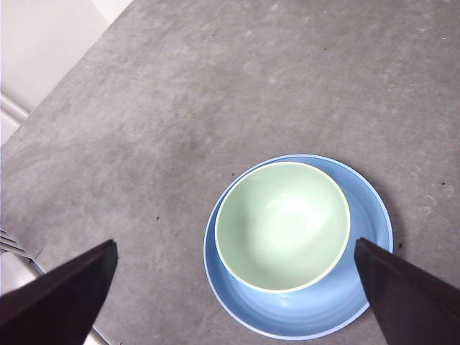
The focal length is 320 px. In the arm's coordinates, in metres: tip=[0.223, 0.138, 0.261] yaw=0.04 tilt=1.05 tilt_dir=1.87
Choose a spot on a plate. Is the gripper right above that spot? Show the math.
Plate: at (338, 308)
Going straight down, the gripper lands at: (339, 344)
Offset right in the picture ~ 0.005 m
Offset up in the picture ~ 0.029 m
Picture right, in the arm's axes = (cos(yaw), sin(yaw)) = (cos(0.04), sin(0.04)) = (0.999, 0.040)
Picture up, in the arm's axes = (-sin(yaw), cos(yaw)) = (-0.040, 0.999)
Move = offset right * picture right + offset up * picture up = 0.005 * (0.999, 0.040) + 0.029 * (-0.040, 0.999) = (0.004, 0.029) m
Target = tip + move = (0.223, 0.138) + (0.004, 0.029) = (0.227, 0.167) m
Distance to move = sqrt(0.004**2 + 0.029**2) = 0.029 m
Lined up (within 0.02 m)? 0.029 >= 0.02, so no
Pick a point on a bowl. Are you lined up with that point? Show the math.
Bowl: at (282, 226)
Going straight down, the gripper lands at: (339, 344)
Offset right in the picture ~ -0.040 m
Offset up in the picture ~ 0.121 m
Picture right, in the arm's axes = (cos(yaw), sin(yaw)) = (cos(0.04), sin(0.04)) = (0.999, 0.040)
Picture up, in the arm's axes = (-sin(yaw), cos(yaw)) = (-0.040, 0.999)
Move = offset right * picture right + offset up * picture up = -0.040 * (0.999, 0.040) + 0.121 * (-0.040, 0.999) = (-0.045, 0.119) m
Target = tip + move = (0.223, 0.138) + (-0.045, 0.119) = (0.178, 0.257) m
Distance to move = sqrt((-0.045)**2 + 0.119**2) = 0.127 m
Lined up (within 0.02 m)? 0.127 >= 0.02, so no
